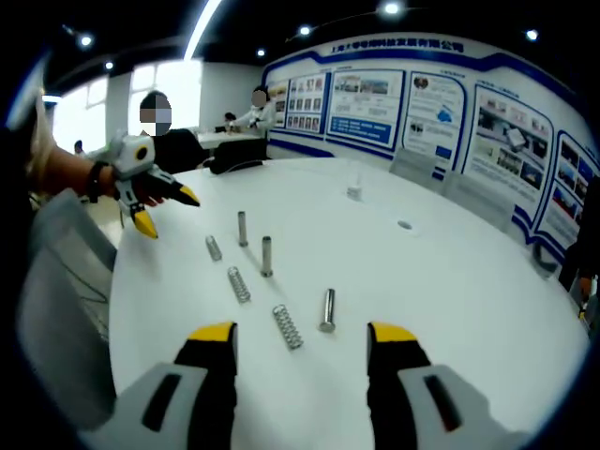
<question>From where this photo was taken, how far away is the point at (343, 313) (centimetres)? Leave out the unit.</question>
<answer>21.9</answer>
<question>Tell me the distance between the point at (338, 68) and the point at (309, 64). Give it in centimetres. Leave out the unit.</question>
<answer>75.2</answer>
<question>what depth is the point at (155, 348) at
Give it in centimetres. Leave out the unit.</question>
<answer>13.7</answer>
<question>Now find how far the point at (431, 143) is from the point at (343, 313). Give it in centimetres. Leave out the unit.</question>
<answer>213.0</answer>
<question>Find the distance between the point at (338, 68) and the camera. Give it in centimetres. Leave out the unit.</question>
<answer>211.8</answer>
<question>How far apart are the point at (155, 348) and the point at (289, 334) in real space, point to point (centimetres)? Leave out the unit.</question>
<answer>15.1</answer>
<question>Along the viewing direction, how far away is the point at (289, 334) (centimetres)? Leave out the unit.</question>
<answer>18.8</answer>
